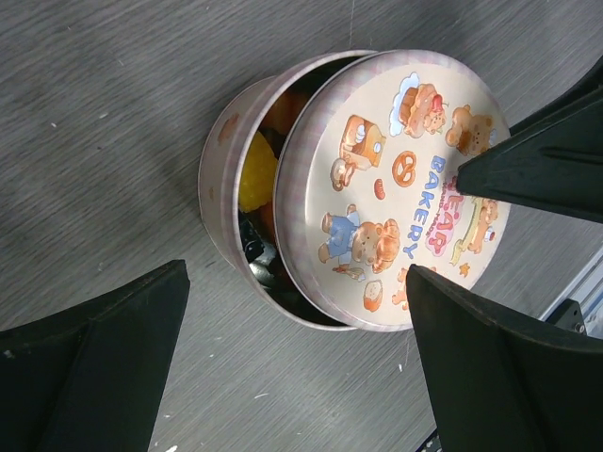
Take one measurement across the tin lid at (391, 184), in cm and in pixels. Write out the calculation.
True size ≈ 12.5 cm
Edges: (390, 52), (393, 330)
Size in pixels = sqrt((393 - 390)^2 + (330 - 52)^2) = 278 px
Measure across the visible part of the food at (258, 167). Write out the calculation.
True size ≈ 3.6 cm
Edges: (252, 210), (263, 139)
Size in pixels = sqrt((263 - 252)^2 + (210 - 139)^2) = 72 px
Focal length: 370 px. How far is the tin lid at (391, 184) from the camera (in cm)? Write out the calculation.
Distance from the camera = focal length * true size / size in pixels = 370 * 12.5 / 278 = 16.6 cm
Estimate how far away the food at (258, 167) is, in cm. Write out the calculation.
Distance from the camera = focal length * true size / size in pixels = 370 * 3.6 / 72 = 18.5 cm
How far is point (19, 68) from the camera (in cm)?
16.0
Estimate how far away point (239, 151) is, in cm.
14.7
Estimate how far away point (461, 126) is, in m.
0.17
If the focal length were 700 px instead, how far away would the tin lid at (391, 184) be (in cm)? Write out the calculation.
Distance from the camera = focal length * true size / size in pixels = 700 * 12.5 / 278 = 31.5 cm
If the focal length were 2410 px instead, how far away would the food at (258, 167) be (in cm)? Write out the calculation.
Distance from the camera = focal length * true size / size in pixels = 2410 * 3.6 / 72 = 120.5 cm
